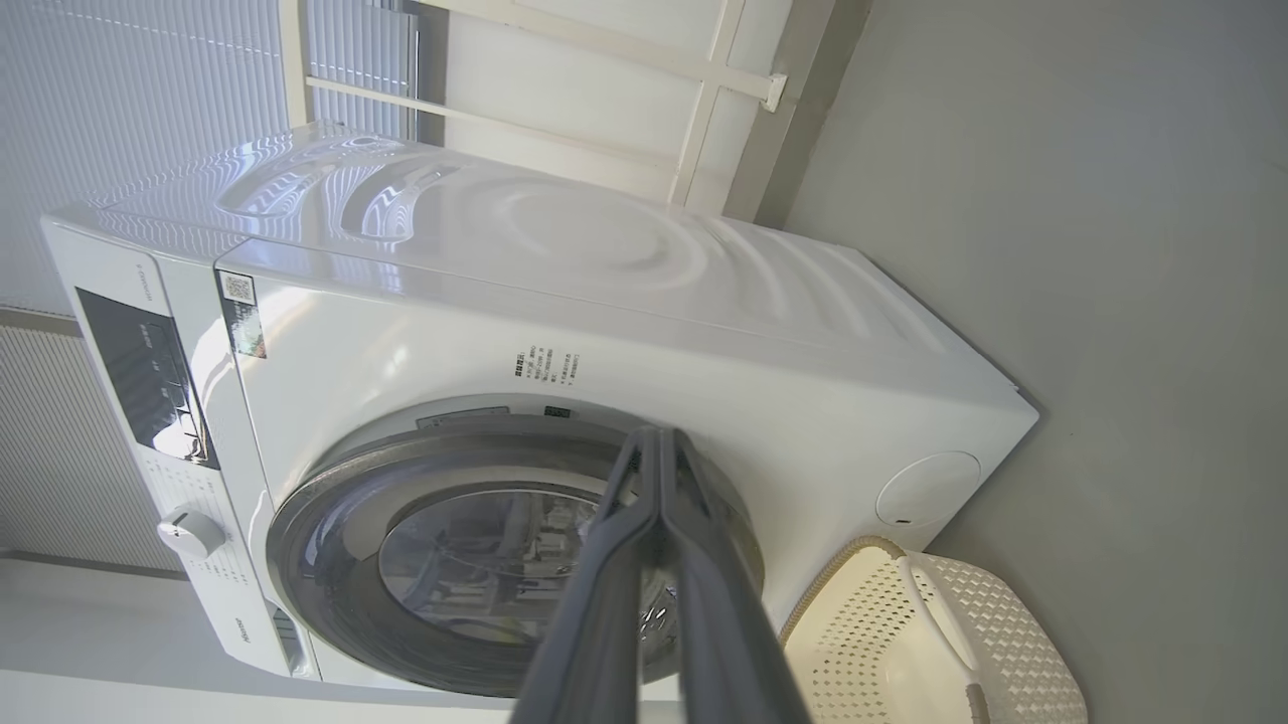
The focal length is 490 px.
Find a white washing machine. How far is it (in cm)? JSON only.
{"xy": [395, 320], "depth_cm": 33.7}
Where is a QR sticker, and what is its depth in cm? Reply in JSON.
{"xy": [238, 285], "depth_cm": 32.4}
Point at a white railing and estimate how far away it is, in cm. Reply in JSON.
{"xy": [708, 68], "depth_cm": 92.9}
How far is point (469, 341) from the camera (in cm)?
34.8
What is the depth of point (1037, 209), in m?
0.460
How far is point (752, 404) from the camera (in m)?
0.389
